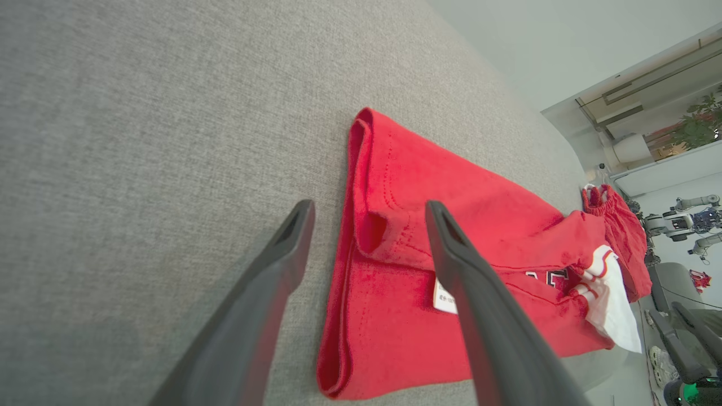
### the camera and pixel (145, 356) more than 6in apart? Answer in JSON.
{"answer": false}

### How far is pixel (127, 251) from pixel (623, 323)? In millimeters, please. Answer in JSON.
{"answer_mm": 430}

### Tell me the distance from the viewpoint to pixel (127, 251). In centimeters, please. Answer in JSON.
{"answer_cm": 9.1}

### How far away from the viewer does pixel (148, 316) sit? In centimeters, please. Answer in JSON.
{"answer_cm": 9.2}

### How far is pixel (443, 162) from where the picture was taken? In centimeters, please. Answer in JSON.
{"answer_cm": 19.2}

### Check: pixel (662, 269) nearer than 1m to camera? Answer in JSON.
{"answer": false}

